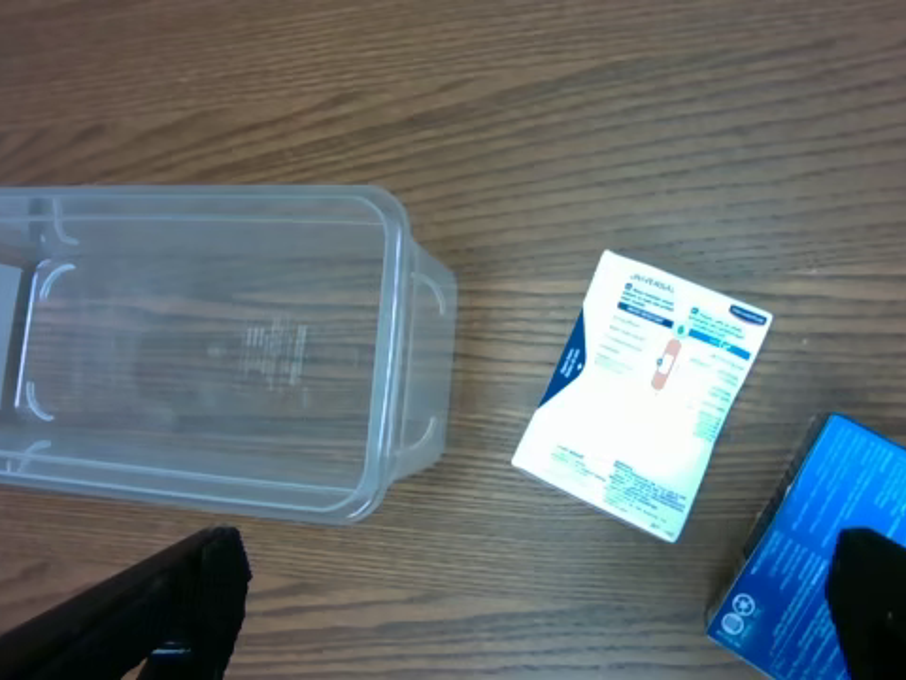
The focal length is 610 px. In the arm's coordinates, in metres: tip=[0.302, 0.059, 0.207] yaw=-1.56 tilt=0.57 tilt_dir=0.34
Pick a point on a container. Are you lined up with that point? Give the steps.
Container: at (234, 333)
Spot straight below the gripper: (611, 459)
Offset right in the image: about -0.225 m
Offset up in the image: about 0.064 m
Image right, in the arm's axes = (cos(yaw), sin(yaw)) = (cos(-1.56), sin(-1.56)) = (0.011, -1.000)
Image up, in the arm's axes = (-sin(yaw), cos(yaw)) = (1.000, 0.011)
Move = offset right * image right + offset up * image up = -0.225 * (0.011, -1.000) + 0.064 * (1.000, 0.011) = (0.062, 0.226) m
Goal = tip + move = (0.302, 0.059) + (0.062, 0.226) = (0.364, 0.285) m
Distance to move = sqrt(0.062^2 + 0.226^2) = 0.234 m
Lined up (within 0.02 m)? 0.234 >= 0.02, so no
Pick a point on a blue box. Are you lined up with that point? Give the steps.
Blue box: at (867, 484)
Spot straight below the gripper: (611, 459)
Offset right in the image: about 0.105 m
Offset up in the image: about -0.008 m
Image right, in the arm's axes = (cos(yaw), sin(yaw)) = (cos(-1.56), sin(-1.56)) = (0.011, -1.000)
Image up, in the arm's axes = (-sin(yaw), cos(yaw)) = (1.000, 0.011)
Move = offset right * image right + offset up * image up = 0.105 * (0.011, -1.000) + (-0.008) * (1.000, 0.011) = (-0.007, -0.105) m
Goal = tip + move = (0.302, 0.059) + (-0.007, -0.105) = (0.295, -0.046) m
Distance to move = sqrt((-0.007)^2 + (-0.105)^2) = 0.105 m
Lined up (within 0.02 m)? 0.105 >= 0.02, so no
